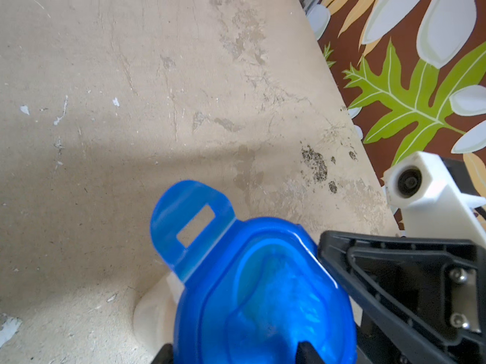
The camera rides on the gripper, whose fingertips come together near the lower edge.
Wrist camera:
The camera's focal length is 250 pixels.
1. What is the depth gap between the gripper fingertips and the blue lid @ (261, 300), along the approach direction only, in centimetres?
1.2 cm
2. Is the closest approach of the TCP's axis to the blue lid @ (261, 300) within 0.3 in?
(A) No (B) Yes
A
